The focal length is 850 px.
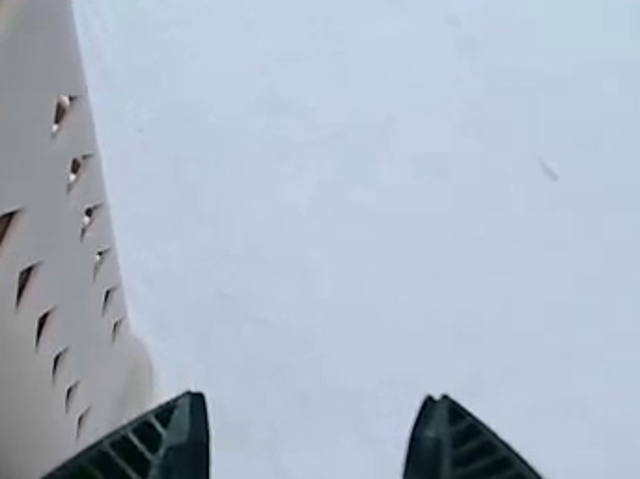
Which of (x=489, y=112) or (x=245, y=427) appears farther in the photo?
(x=489, y=112)

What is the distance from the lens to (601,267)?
0.287 metres

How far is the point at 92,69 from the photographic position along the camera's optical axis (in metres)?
0.326

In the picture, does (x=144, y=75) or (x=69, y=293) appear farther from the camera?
(x=144, y=75)

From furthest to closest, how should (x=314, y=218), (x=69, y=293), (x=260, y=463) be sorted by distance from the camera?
(x=314, y=218)
(x=260, y=463)
(x=69, y=293)

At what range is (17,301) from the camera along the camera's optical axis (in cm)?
14.6

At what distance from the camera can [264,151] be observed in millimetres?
307

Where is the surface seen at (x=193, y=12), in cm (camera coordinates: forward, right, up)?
(34.6, -5.2, 9.2)

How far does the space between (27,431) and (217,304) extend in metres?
0.106

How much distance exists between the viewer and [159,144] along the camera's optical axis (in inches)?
12.07

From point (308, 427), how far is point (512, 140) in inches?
5.24

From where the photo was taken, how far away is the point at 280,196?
0.971 ft

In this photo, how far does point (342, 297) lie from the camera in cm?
27.5

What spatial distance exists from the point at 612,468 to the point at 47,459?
159 mm

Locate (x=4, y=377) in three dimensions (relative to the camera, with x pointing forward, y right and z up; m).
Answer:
(0.150, -0.058, -0.025)

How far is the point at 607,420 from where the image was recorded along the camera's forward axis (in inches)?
10.09

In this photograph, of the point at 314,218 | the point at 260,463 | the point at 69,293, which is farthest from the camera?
the point at 314,218

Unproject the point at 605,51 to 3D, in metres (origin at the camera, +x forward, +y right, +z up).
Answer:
(0.342, 0.108, 0.071)

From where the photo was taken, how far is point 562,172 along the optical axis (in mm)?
308

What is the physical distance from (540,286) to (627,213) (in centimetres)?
4.4

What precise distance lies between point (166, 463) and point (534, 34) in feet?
0.903

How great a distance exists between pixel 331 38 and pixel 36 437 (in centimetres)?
21.6
